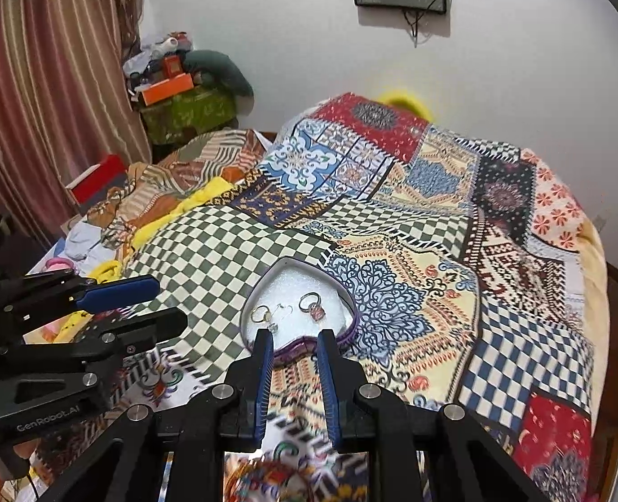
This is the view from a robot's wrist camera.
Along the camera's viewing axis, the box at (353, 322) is 21.7 centimeters out.
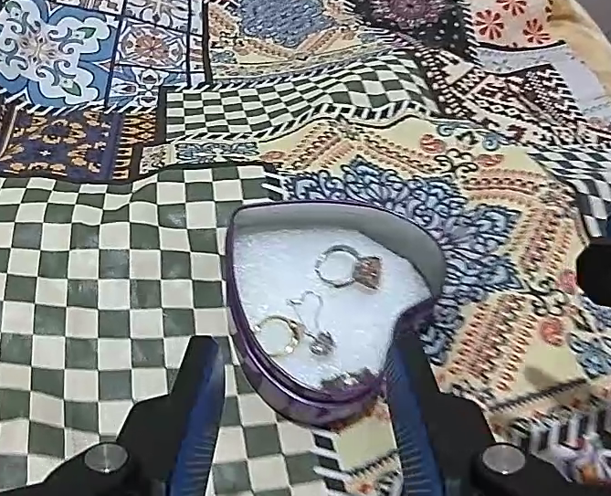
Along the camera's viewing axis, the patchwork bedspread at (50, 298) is 23.5 centimeters out.
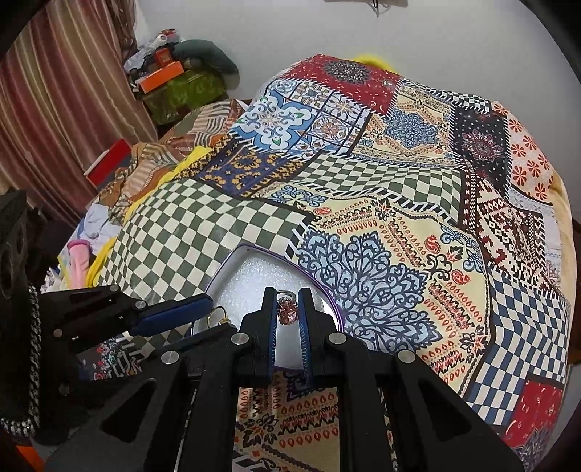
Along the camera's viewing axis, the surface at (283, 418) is 10.5 centimeters out.
